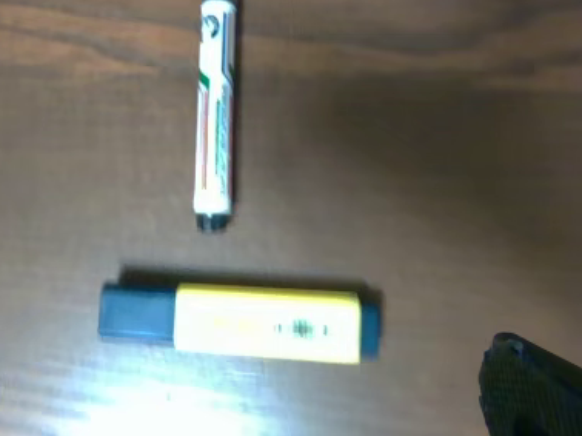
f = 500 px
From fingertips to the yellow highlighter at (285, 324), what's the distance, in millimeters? 110mm
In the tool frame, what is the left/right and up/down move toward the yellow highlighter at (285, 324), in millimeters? 20mm right, then 60mm down
